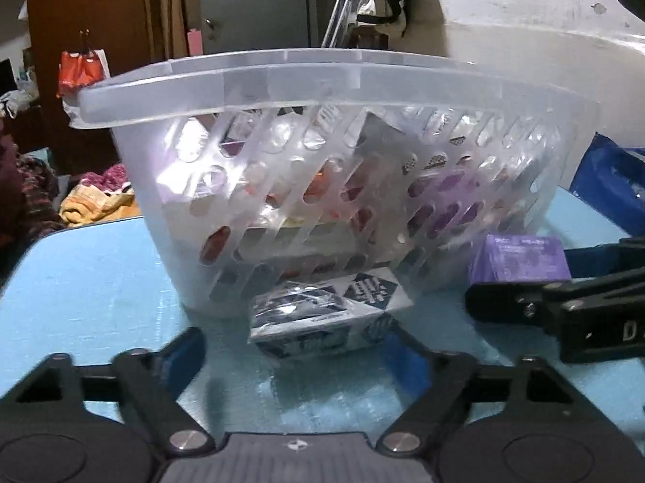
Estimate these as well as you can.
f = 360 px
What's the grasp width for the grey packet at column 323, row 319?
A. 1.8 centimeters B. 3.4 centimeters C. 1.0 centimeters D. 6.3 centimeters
B
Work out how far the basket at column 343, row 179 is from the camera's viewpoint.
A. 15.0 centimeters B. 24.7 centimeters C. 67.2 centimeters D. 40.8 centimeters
A
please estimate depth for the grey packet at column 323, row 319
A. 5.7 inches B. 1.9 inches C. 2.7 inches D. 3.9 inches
A
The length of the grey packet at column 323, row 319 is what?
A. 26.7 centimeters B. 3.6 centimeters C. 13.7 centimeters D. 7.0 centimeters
D
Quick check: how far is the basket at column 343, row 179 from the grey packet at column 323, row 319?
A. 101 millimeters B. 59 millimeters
B
